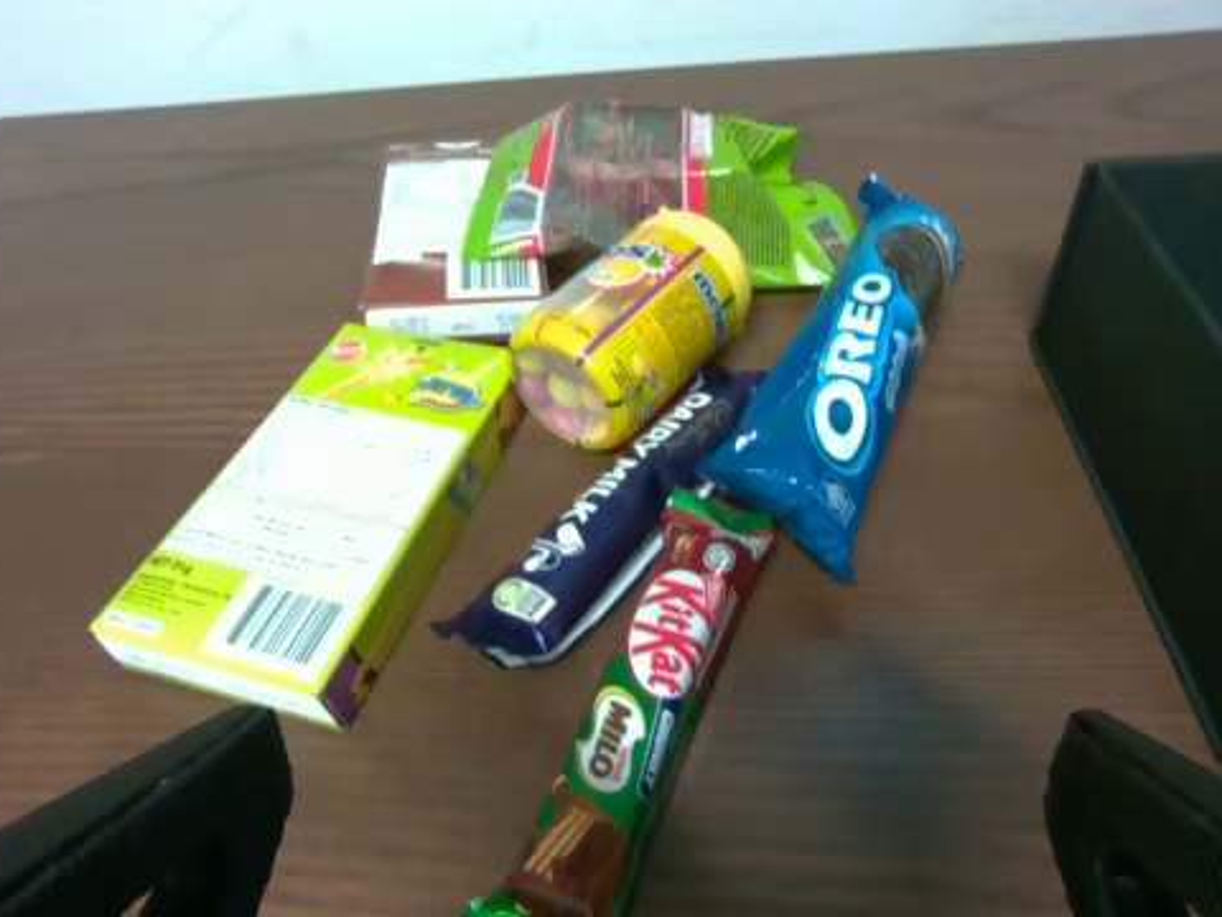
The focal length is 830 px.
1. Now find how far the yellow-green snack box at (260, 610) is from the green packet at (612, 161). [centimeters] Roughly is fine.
26 cm
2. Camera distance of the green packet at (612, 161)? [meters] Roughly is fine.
0.40 m
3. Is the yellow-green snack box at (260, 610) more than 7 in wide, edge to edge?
no
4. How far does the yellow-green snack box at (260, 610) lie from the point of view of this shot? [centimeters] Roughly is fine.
24 cm
